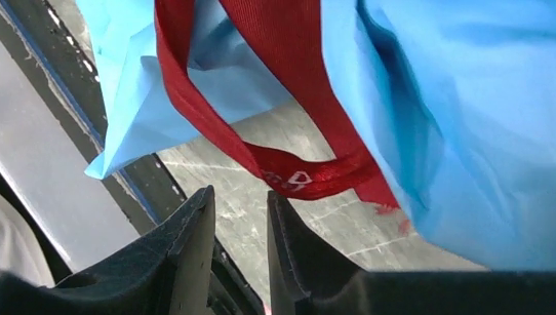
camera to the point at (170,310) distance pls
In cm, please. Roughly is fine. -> 8 centimetres.
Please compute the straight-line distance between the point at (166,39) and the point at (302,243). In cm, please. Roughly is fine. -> 6 centimetres.
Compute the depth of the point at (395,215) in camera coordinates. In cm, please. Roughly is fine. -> 18 centimetres.
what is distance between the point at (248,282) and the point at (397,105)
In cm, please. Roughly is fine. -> 25 centimetres.
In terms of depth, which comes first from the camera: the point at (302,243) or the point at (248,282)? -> The point at (302,243).
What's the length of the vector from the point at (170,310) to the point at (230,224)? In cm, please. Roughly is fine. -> 20 centimetres.
